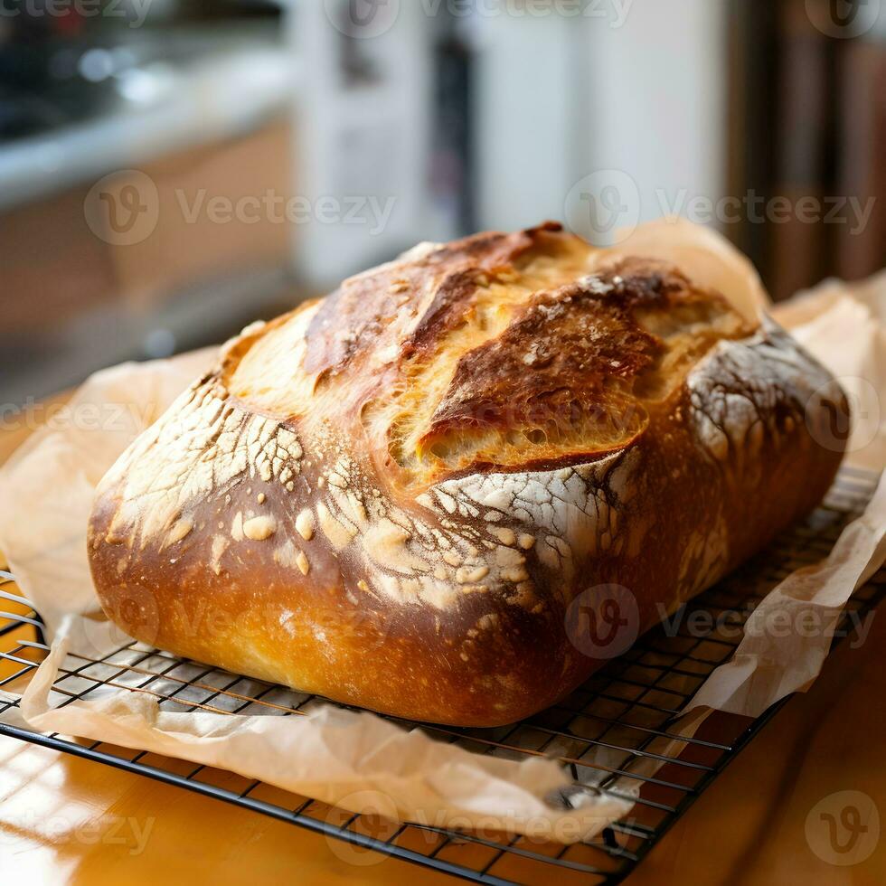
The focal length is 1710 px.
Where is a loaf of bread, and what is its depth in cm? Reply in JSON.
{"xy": [463, 478], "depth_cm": 50.0}
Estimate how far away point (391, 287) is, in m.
0.536
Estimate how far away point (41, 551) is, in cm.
54.9
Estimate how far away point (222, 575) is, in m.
0.507
